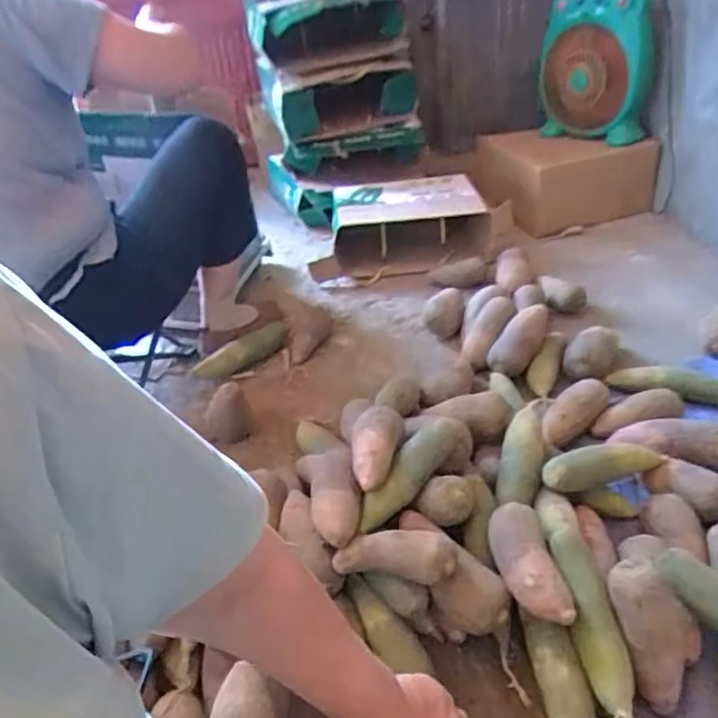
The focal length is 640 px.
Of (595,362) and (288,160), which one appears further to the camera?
(288,160)

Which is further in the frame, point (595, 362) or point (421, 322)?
point (421, 322)

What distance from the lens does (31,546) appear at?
187mm

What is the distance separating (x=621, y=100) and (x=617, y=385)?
78.8 centimetres

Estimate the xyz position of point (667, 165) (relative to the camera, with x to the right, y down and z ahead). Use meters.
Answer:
(0.701, -0.440, 1.450)

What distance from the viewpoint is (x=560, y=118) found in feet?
5.357

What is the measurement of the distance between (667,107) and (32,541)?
1.626 metres

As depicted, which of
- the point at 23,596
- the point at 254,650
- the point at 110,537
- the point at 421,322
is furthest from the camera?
the point at 421,322

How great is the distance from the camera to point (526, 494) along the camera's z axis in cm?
84.8

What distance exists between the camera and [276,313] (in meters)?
1.292

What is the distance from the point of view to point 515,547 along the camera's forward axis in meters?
0.760

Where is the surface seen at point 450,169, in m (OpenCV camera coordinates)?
(0.217, -0.449, 1.512)

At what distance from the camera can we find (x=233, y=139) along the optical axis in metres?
1.065

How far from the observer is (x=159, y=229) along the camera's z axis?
117.6 centimetres

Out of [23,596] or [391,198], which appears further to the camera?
[391,198]

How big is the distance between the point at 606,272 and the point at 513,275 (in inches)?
10.67

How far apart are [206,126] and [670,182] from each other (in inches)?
41.26

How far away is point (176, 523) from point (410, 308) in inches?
43.58

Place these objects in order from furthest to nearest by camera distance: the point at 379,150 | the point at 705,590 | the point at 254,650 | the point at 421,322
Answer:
the point at 379,150
the point at 421,322
the point at 705,590
the point at 254,650

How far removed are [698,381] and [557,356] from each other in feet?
0.763

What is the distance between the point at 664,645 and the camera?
67.7 cm

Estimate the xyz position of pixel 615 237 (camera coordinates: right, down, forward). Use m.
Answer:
(0.615, -0.293, 1.531)

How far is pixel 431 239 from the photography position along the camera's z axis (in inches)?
56.52
